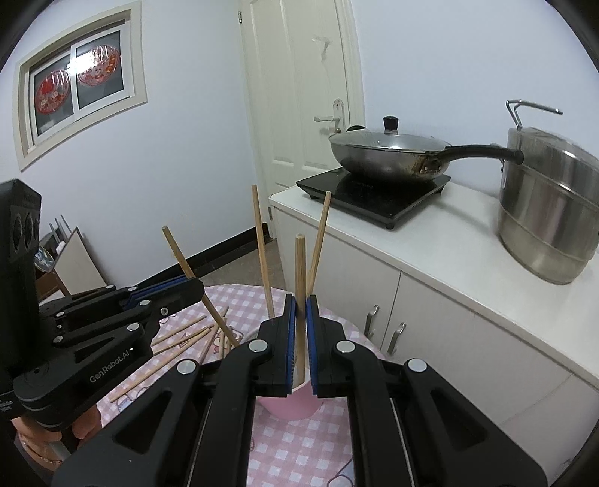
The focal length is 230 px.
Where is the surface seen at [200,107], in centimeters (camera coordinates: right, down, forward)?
(-64.7, -90.7, 124.3)

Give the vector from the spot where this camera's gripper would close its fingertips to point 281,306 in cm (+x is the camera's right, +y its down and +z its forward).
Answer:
(-2.9, 6.7, 24.9)

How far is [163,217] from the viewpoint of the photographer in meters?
1.397

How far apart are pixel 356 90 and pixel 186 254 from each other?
1.532 meters

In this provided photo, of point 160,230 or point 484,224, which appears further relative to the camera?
point 160,230

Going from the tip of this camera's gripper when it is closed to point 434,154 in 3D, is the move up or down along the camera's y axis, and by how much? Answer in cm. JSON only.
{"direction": "up", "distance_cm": 21.4}

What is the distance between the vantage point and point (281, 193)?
2.073 ft

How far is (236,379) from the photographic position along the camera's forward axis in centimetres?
6.1

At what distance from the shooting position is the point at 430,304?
319mm

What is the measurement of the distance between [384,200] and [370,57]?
628 mm

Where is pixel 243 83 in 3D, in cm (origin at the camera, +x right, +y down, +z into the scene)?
(-38.7, -113.4, 131.0)

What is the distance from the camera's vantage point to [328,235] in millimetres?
469

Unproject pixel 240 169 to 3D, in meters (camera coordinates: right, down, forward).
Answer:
(-0.426, -0.549, 1.607)

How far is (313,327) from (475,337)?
329 millimetres

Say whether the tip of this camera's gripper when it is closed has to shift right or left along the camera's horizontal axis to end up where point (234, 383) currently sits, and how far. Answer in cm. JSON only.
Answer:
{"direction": "left", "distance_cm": 2.0}

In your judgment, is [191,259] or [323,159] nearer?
[323,159]

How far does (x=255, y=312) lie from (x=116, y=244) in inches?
57.66

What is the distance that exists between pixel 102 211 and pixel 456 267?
1.744 m

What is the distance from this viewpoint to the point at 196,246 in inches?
64.54

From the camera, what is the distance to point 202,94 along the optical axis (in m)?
1.206

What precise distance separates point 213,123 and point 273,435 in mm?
1641

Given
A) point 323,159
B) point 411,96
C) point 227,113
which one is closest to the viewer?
point 411,96

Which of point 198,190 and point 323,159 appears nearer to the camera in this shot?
point 323,159

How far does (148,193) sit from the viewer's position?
50.09 inches

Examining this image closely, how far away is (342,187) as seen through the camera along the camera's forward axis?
0.511m

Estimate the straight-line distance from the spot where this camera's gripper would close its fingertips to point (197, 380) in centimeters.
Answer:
7.7

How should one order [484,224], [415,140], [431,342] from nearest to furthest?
[431,342]
[484,224]
[415,140]
